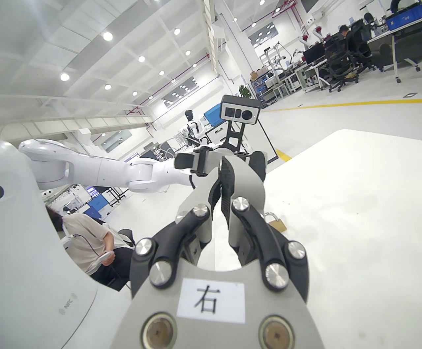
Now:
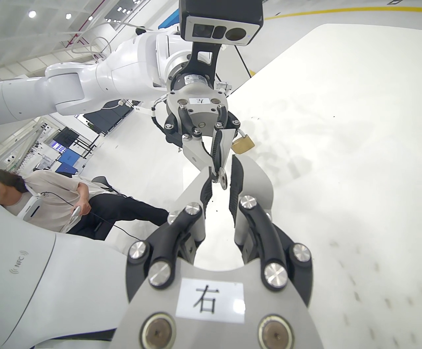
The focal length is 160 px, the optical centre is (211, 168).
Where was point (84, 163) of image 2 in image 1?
[109, 211]
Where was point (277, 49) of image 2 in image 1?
[300, 133]
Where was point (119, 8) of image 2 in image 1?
[173, 93]
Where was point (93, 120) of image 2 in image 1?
hidden
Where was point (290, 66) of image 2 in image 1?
[315, 162]
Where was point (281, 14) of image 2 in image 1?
[303, 105]
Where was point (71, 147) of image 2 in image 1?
[103, 194]
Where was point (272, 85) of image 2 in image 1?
[300, 176]
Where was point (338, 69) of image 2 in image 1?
[358, 172]
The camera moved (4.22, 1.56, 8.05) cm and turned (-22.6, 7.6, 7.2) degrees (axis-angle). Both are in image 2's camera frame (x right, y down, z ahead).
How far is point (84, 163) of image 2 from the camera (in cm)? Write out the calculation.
Same point in image 1: (109, 211)
Lens distortion: too large to triangulate
Depth: about 483.6 cm
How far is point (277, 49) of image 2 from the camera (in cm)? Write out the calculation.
Same point in image 1: (300, 133)
Lens distortion: too large to triangulate
Depth: about 218.9 cm
